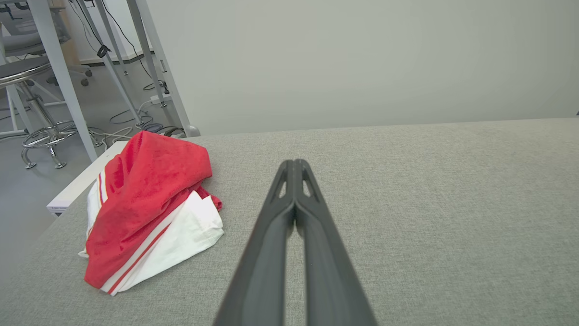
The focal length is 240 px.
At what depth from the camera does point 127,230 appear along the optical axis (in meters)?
0.23

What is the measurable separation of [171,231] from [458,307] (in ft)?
0.92

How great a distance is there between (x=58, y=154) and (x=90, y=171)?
71.5cm

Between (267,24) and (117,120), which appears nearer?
(267,24)

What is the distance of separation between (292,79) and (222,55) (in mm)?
196

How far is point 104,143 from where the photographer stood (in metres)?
1.20

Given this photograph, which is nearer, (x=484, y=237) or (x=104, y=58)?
(x=484, y=237)

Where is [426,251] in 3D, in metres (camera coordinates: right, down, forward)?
(0.139, 0.090, 0.242)

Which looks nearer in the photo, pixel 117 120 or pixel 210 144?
pixel 210 144

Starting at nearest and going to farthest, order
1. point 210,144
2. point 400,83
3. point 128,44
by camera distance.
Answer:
point 210,144 < point 400,83 < point 128,44

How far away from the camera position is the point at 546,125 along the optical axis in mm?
426

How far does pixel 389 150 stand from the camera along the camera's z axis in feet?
1.25

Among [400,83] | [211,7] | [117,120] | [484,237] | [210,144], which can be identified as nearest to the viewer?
[484,237]

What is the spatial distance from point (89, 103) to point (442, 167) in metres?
2.32

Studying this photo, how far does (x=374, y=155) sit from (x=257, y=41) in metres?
0.41

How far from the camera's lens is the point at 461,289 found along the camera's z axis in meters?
0.21

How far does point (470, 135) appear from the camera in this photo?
0.41 m

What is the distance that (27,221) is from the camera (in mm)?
822

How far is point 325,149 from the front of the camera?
39.4 centimetres

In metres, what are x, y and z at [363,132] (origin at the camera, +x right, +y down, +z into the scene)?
(0.140, -0.058, 0.445)

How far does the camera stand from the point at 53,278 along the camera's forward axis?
0.26 m

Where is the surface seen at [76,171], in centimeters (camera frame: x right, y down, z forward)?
(-98.7, 4.1, 104.0)

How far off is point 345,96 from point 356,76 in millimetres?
60
